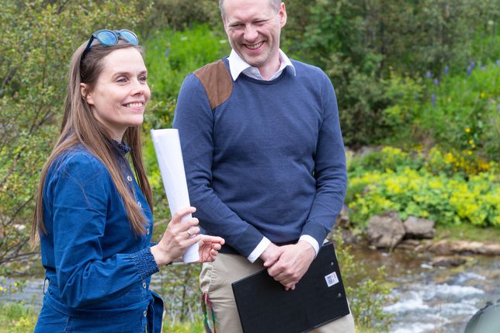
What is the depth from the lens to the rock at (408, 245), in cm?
1019.5
